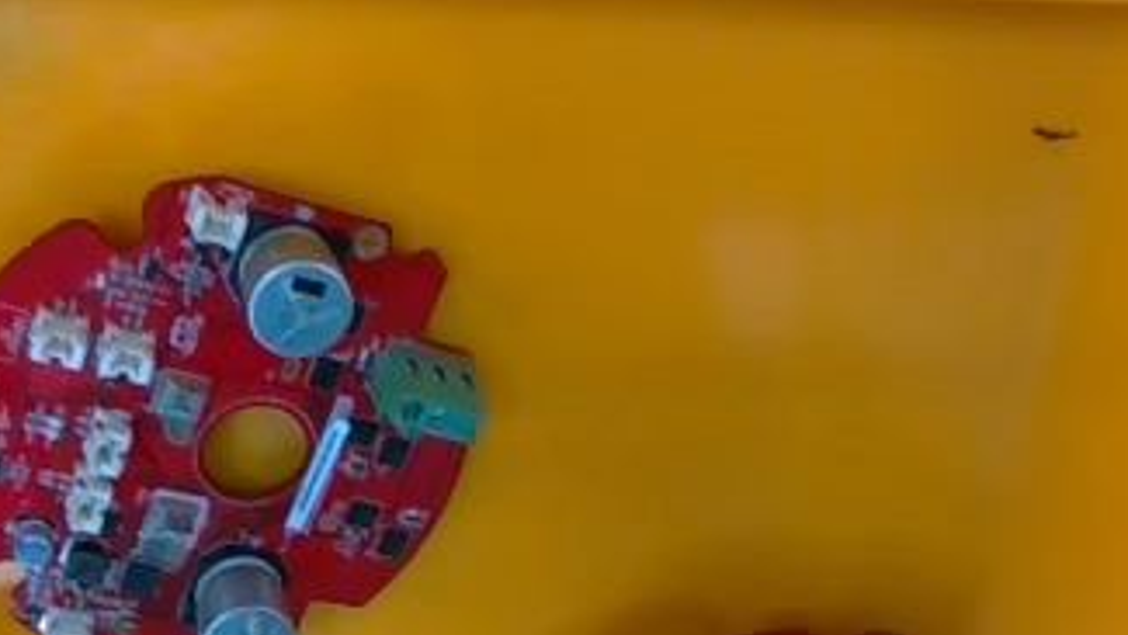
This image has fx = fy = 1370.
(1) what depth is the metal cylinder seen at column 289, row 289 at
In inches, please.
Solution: 8.0 in
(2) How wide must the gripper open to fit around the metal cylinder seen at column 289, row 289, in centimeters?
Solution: 1.6 cm
